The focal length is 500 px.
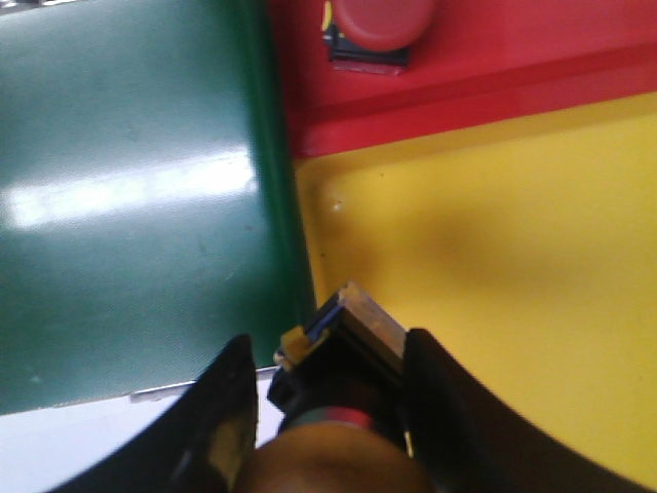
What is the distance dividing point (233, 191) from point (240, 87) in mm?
40

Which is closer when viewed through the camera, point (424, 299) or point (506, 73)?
point (506, 73)

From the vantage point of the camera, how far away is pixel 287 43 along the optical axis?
259 millimetres

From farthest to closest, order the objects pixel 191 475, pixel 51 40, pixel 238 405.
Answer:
1. pixel 51 40
2. pixel 238 405
3. pixel 191 475

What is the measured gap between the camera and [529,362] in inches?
11.24

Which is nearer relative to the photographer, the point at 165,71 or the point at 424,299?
the point at 165,71

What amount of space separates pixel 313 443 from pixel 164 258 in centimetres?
13.9

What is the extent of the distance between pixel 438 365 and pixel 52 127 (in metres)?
0.174

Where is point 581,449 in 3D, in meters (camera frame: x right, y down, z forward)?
(0.144, 0.123, 0.292)

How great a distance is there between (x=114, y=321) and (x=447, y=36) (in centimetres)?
20.9

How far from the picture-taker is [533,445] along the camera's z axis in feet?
0.231

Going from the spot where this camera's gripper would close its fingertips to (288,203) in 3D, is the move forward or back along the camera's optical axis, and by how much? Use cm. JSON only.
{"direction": "forward", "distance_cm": 8.6}

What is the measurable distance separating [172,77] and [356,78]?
10.2 cm

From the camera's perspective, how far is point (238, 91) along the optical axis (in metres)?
0.195

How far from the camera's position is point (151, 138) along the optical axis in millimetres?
196

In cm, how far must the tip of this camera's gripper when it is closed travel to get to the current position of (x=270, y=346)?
9.4

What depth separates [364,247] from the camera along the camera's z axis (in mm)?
275

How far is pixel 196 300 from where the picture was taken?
204mm

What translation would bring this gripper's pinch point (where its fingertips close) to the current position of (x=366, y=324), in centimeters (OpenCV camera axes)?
(0.8, -1.0, 0.7)

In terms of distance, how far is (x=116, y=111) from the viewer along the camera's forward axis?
7.65 inches

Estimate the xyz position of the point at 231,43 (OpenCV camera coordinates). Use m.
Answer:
(-0.039, -0.073, 0.193)

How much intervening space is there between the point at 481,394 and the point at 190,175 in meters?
0.148

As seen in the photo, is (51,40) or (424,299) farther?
(424,299)

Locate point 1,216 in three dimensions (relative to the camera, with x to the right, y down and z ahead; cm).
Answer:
(-12.9, -0.8, 19.8)

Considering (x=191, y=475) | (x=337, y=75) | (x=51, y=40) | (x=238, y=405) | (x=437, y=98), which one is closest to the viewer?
(x=191, y=475)

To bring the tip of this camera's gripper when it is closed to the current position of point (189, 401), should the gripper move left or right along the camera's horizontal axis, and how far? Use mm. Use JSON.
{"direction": "left", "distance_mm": 25}

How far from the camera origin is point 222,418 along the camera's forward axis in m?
0.082
